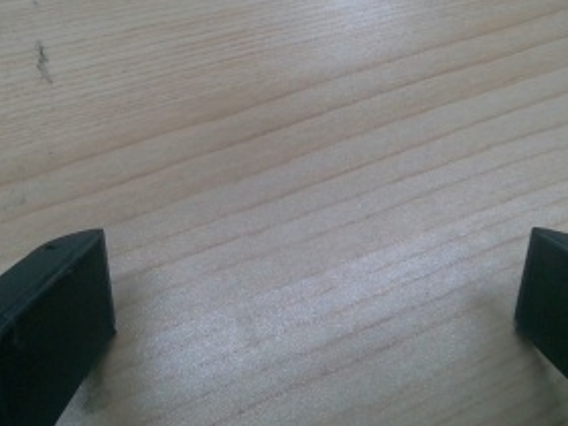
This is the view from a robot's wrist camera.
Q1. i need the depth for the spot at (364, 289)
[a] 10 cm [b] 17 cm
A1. a

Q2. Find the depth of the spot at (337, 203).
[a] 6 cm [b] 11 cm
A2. b

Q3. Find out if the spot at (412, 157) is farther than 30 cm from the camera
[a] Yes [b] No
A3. b

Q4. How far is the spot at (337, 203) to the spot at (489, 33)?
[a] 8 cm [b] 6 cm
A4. a

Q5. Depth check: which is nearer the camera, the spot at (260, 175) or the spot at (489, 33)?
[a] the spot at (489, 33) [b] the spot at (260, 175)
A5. b

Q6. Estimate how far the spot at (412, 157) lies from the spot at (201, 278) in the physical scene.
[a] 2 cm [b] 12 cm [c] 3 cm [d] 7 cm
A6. d

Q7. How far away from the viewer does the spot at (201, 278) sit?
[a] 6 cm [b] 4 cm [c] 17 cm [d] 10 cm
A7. d

